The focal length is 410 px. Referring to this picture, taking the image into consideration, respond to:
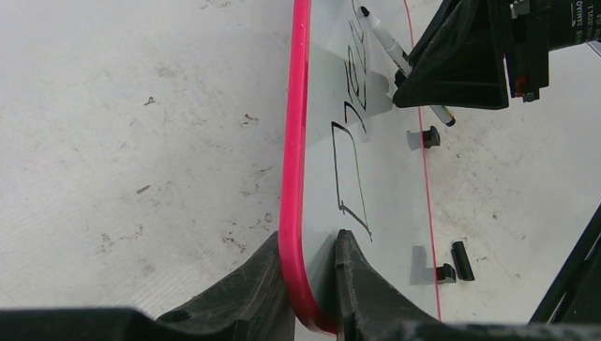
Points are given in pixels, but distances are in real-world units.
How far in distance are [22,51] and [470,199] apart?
47.4cm

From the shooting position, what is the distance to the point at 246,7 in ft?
1.61

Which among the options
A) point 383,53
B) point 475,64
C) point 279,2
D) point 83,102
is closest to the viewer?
point 475,64

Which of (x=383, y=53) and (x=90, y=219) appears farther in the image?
(x=90, y=219)

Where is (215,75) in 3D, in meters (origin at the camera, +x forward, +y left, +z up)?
(0.435, 0.088, 0.098)

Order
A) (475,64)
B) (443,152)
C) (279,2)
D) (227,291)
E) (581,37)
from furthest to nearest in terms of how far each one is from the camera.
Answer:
(279,2)
(443,152)
(475,64)
(581,37)
(227,291)

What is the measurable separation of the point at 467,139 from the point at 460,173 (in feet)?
0.17

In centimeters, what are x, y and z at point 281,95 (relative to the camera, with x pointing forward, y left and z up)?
(44.6, 1.9, 8.0)

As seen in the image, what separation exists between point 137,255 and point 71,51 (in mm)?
212

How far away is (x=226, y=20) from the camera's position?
0.47 metres

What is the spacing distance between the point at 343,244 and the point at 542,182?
1.564 feet

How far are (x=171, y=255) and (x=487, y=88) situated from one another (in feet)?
0.90

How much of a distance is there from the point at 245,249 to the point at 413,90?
195 mm

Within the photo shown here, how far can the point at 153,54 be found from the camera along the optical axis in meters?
0.43

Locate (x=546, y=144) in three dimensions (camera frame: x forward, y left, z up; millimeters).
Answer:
(528, -333, 36)

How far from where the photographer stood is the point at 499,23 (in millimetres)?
212

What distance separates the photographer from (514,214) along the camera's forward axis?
0.46 m

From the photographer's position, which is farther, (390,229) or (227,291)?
(390,229)

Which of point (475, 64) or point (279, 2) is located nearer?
point (475, 64)

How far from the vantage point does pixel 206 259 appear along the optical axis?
13.69 inches

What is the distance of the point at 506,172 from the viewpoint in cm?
48.6

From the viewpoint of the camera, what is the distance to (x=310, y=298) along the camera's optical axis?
0.11 metres

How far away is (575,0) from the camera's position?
202mm
